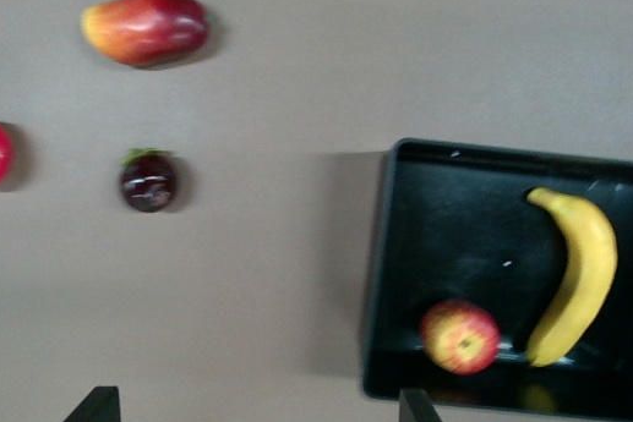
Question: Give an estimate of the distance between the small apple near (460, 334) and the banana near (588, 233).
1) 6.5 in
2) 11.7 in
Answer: 1

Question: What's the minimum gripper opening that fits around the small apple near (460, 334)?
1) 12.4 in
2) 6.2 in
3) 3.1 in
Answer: 3

